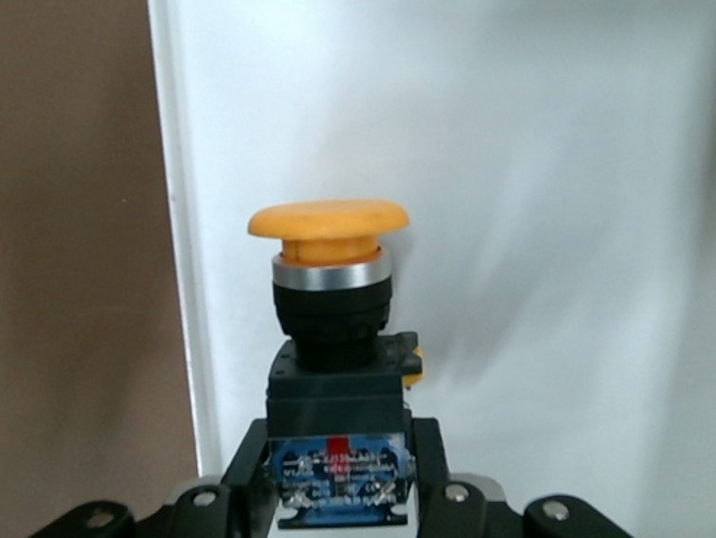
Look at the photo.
Distance from camera: which is greater, the spot at pixel column 442, row 511 or the spot at pixel column 251, row 55?
The spot at pixel column 251, row 55

Distance from camera: which is greater, the spot at pixel column 478, row 13 or the spot at pixel column 600, row 422?
The spot at pixel column 600, row 422

Judge whether the spot at pixel column 177, row 60 lies more than 52 cm away from the camera. Reply YES or NO.
NO

